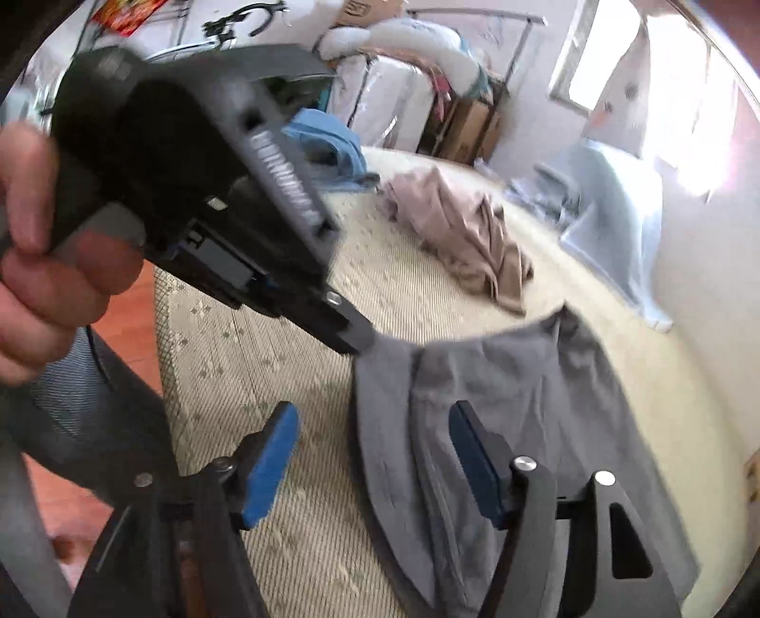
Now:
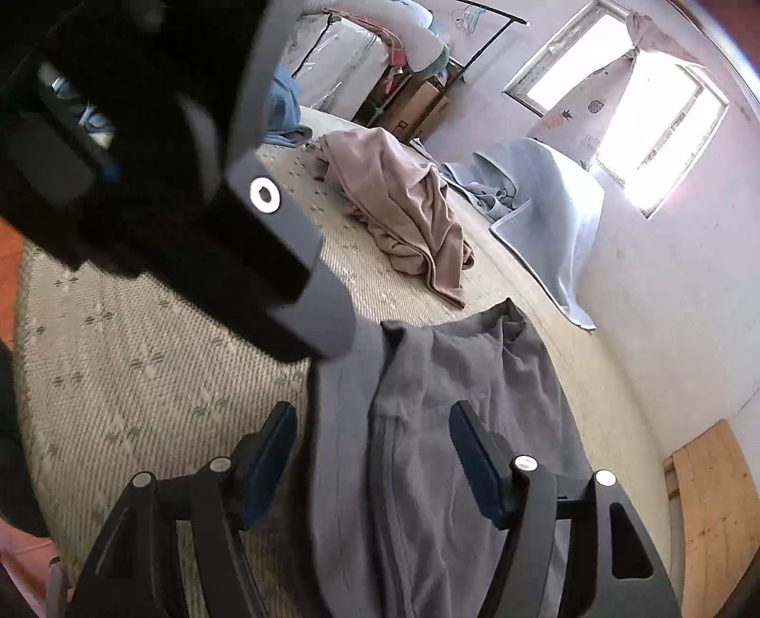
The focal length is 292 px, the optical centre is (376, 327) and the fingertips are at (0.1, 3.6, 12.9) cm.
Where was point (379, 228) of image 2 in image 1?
[446, 255]
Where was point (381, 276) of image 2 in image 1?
[451, 296]
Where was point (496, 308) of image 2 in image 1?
[553, 311]
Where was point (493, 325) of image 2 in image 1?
[551, 327]
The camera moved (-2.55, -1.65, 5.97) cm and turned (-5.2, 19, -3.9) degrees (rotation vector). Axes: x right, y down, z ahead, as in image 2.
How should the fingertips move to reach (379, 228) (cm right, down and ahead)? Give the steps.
In image 1: (446, 255)
Lens distortion: too large to triangulate
Estimated depth ≈ 29.8 cm
Right of the camera ≈ 0.3 cm
Down from the camera ≈ -10.5 cm
Offset = (right, down, depth) − fingertips = (0.3, -10.5, 29.8) − (0.1, 3.6, 12.9) = (0.2, -14.1, 16.9) cm
Between the fingers? no
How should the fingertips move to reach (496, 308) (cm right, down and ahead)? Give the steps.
In image 1: (553, 311)
Lens distortion: too large to triangulate
Estimated depth ≈ 31.0 cm
Right of the camera ≈ 13.5 cm
Down from the camera ≈ -2.2 cm
Offset = (right, down, depth) − fingertips = (13.5, -2.2, 31.0) − (0.1, 3.6, 12.9) = (13.4, -5.8, 18.1) cm
Between the fingers? no
